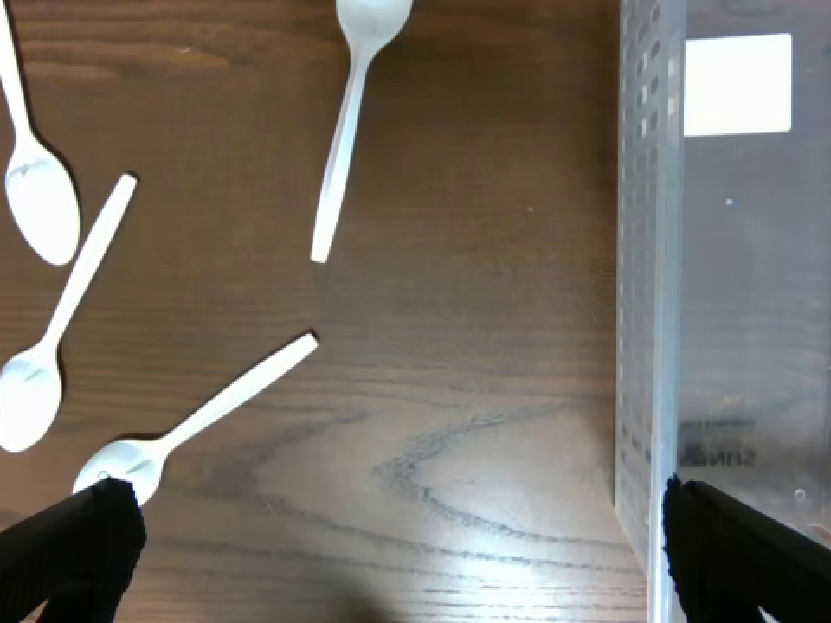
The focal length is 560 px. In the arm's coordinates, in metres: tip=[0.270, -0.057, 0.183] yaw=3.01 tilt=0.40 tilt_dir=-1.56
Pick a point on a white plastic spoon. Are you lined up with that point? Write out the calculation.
White plastic spoon: at (28, 386)
Going straight down, the gripper lands at: (416, 356)
Error right in the image ~ -0.212 m
Error up in the image ~ -0.020 m
Image right, in the arm's axes = (cos(yaw), sin(yaw)) = (cos(3.01), sin(3.01)) = (-0.991, 0.131)
Image up, in the arm's axes = (-sin(yaw), cos(yaw)) = (-0.131, -0.991)
Move = error right * image right + error up * image up = -0.212 * (-0.991, 0.131) + (-0.020) * (-0.131, -0.991) = (0.213, -0.008) m
New position = tip + move = (0.270, -0.057) + (0.213, -0.008) = (0.483, -0.065) m
Distance to move = sqrt(0.213**2 + (-0.008)**2) = 0.213 m
Lined up (within 0.02 m)? 0.213 >= 0.02, so no
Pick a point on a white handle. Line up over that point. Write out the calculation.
White handle: at (104, 227)
Going straight down, the gripper lands at: (416, 356)
Error right in the image ~ -0.166 m
Error up in the image ~ 0.067 m
Image right, in the arm's axes = (cos(yaw), sin(yaw)) = (cos(3.01), sin(3.01)) = (-0.991, 0.131)
Image up, in the arm's axes = (-sin(yaw), cos(yaw)) = (-0.131, -0.991)
Move = error right * image right + error up * image up = -0.166 * (-0.991, 0.131) + 0.067 * (-0.131, -0.991) = (0.156, -0.088) m
New position = tip + move = (0.270, -0.057) + (0.156, -0.088) = (0.426, -0.145) m
Distance to move = sqrt(0.156**2 + (-0.088)**2) = 0.179 m
Lined up before moving (within 0.02 m)? 0.179 >= 0.02, so no
